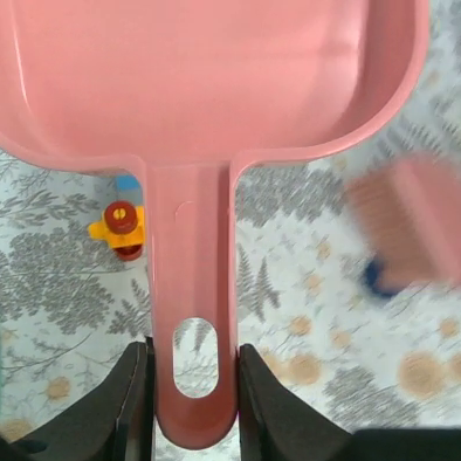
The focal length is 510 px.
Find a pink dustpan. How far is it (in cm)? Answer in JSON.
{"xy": [173, 90], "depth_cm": 16.8}
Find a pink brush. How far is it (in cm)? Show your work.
Location: (425, 222)
Edges: (426, 155), (443, 282)
Apparent size = √((443 - 426)² + (282 - 155)²) = 128 px
Real size ≈ 10.5 cm
Depth = focal length · real size / apparent size = 510 · 10.5 / 128 = 41.8 cm
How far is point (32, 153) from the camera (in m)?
0.149
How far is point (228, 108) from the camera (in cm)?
16.7
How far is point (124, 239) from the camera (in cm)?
43.1
